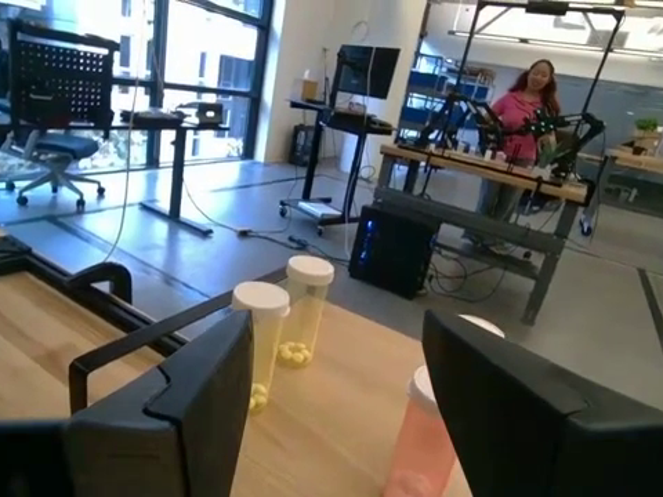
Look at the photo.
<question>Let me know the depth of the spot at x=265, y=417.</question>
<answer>22 centimetres.</answer>
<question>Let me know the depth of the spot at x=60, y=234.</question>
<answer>265 centimetres.</answer>
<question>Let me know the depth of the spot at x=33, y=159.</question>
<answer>299 centimetres.</answer>
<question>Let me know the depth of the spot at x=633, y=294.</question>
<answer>365 centimetres.</answer>
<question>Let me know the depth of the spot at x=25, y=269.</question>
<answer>58 centimetres.</answer>
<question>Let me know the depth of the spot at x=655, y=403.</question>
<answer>222 centimetres.</answer>
